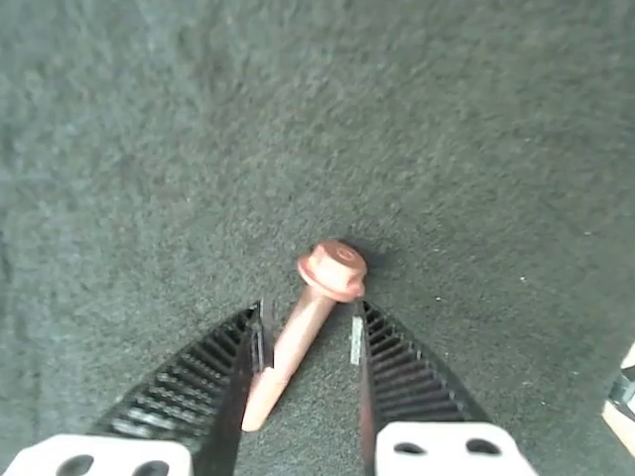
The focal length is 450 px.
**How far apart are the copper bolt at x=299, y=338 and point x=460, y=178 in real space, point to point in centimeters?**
Approximately 6.9 centimeters

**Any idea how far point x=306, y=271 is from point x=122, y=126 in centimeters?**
Approximately 6.3 centimeters

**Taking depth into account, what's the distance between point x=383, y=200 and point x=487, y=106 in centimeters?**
Approximately 3.7 centimeters

